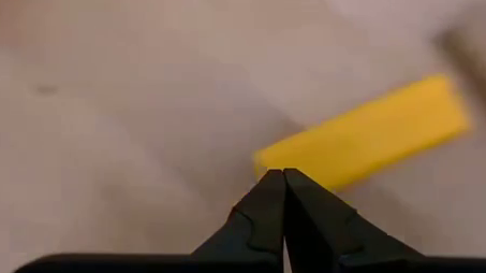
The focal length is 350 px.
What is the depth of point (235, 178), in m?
0.144
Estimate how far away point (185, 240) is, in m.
0.144
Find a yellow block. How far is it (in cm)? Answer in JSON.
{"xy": [401, 124], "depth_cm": 12.7}
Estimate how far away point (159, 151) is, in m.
0.148
